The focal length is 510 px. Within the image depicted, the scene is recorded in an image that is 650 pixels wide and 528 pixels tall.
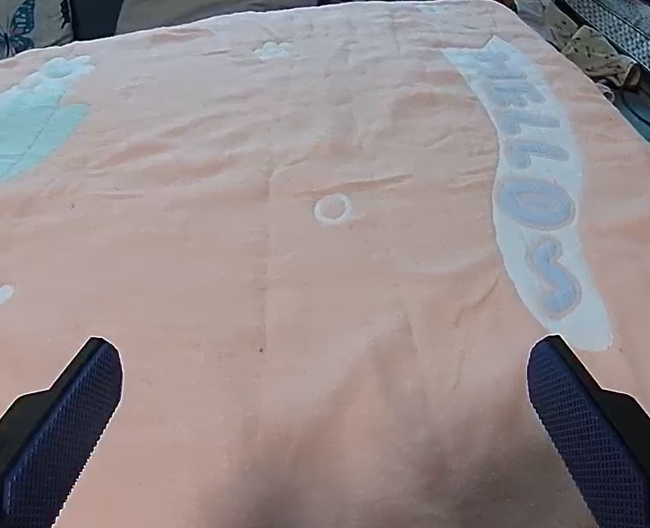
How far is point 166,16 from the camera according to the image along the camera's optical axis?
105.0 centimetres

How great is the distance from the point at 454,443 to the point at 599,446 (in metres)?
0.147

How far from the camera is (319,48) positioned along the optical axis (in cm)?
49.9

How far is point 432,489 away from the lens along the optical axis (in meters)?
0.204

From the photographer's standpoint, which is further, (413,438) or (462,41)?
(462,41)

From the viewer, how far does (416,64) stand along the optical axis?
1.533 feet

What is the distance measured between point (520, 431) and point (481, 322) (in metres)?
0.067

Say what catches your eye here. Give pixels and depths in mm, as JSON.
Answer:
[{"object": "pink blanket", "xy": [241, 175], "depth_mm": 357}]

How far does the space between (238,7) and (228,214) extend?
91.3 centimetres

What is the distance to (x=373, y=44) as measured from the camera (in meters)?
0.504

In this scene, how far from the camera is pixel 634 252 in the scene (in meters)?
0.291

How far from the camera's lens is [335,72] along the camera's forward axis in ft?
1.503

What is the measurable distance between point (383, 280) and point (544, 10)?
1102mm

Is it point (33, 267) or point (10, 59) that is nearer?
point (33, 267)

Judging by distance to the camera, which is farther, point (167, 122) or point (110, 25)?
point (110, 25)

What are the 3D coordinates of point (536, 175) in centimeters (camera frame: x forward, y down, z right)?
(34.9, -6.2, 15.7)

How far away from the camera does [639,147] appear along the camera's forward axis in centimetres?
36.4

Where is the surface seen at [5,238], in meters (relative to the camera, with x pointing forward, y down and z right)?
(0.322, -0.012, -0.237)
